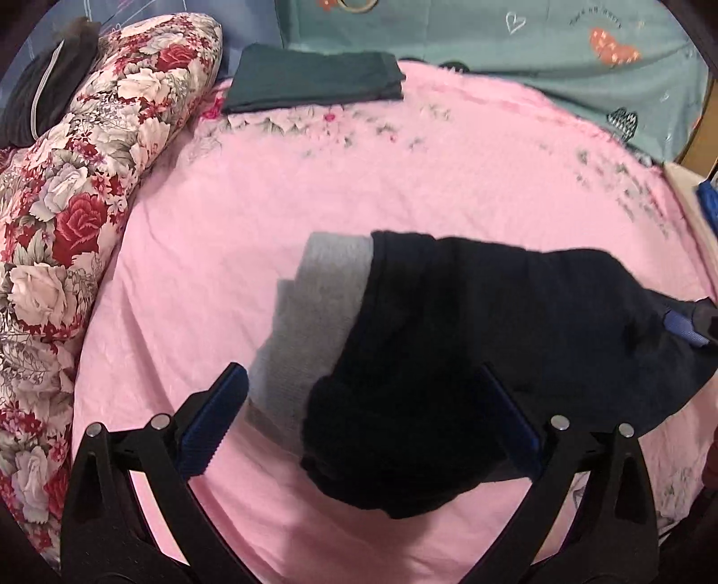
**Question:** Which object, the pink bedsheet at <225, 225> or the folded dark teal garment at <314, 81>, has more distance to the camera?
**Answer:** folded dark teal garment

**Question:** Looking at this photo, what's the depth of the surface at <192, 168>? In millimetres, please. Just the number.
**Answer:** 253

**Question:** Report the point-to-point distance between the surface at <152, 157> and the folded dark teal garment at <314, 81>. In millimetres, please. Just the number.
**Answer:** 241

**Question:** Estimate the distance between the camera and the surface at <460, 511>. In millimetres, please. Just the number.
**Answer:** 111

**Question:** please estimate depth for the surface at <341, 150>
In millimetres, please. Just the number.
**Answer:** 265

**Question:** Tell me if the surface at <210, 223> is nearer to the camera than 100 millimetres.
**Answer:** No

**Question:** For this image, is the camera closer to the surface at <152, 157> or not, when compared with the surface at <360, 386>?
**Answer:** No

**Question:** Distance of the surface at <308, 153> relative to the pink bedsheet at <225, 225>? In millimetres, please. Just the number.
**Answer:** 117

